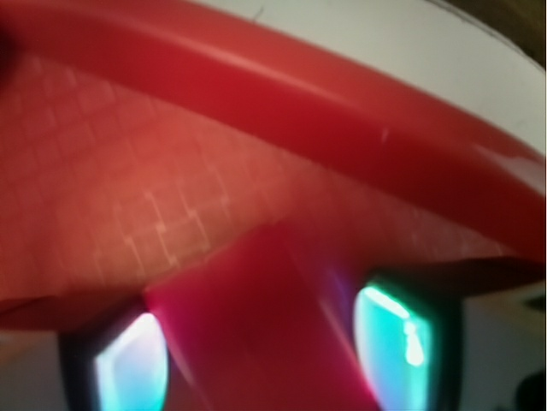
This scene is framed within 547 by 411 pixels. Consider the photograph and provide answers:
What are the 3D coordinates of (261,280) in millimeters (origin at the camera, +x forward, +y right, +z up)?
(64, 0, -16)

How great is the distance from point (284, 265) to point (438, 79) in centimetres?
6.5

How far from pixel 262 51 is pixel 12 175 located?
7.0cm

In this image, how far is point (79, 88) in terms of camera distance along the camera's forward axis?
0.069 meters

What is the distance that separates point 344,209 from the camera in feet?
0.218

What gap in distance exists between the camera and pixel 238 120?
6.5cm

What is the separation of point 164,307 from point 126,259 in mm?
15

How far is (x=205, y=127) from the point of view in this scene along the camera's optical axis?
0.223 feet

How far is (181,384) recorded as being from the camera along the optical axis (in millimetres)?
62

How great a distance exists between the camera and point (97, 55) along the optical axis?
0.207ft

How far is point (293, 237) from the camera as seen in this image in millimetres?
66

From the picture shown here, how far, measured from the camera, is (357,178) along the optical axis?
0.217ft

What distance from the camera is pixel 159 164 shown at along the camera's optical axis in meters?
0.067

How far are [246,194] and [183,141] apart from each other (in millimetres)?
20

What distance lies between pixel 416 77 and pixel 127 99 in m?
0.076

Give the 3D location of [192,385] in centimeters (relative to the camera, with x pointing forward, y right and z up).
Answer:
(6.2, -1.5, -4.0)

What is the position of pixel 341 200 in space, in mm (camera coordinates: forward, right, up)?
(67, 19, 2)

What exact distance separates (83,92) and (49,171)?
22mm
